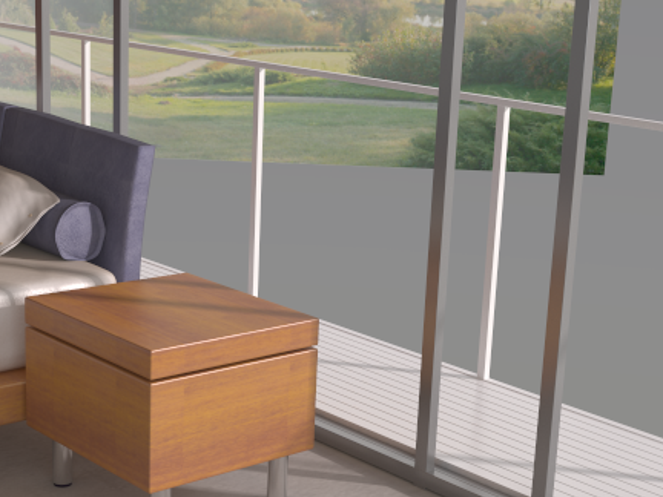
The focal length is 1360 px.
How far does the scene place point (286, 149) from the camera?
970 inches

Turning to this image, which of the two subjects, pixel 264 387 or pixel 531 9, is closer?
pixel 264 387

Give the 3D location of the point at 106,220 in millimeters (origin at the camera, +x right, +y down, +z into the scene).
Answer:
(-714, -89, 4347)

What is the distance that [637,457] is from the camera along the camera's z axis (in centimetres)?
418

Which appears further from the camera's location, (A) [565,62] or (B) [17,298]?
(A) [565,62]

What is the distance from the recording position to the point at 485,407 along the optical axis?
4.59 metres

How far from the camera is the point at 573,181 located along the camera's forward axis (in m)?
3.55

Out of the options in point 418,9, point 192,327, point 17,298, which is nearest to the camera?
point 192,327

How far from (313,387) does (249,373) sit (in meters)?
0.25

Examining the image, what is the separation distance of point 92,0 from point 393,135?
578 centimetres

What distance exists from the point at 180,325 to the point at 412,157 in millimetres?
21289

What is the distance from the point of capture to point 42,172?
15.2 feet

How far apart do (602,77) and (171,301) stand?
2161cm

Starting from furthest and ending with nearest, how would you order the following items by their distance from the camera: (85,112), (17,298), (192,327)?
(85,112), (17,298), (192,327)

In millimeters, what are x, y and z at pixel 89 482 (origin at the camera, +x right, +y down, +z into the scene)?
(-713, 692, 4004)

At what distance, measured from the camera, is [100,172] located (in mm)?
4381

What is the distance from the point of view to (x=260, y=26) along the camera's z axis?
24157 mm

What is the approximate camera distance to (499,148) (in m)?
4.70

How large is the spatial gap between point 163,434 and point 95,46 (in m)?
21.4

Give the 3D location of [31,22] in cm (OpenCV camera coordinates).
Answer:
(-522, -393, 2400)

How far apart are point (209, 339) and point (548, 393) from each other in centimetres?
94

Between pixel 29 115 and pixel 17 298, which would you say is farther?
pixel 29 115

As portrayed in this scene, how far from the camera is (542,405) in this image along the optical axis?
146 inches
